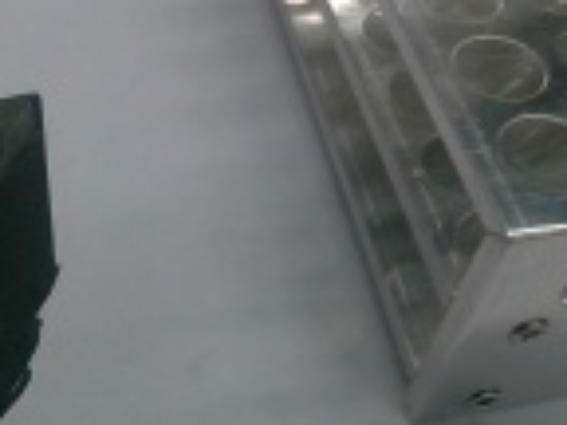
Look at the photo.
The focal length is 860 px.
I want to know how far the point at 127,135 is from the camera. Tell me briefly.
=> Depth: 249 mm.
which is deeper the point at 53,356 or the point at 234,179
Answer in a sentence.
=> It would be the point at 234,179.
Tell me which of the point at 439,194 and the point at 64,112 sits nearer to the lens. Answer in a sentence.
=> The point at 439,194 is in front.
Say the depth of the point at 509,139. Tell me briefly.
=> Around 160 mm.
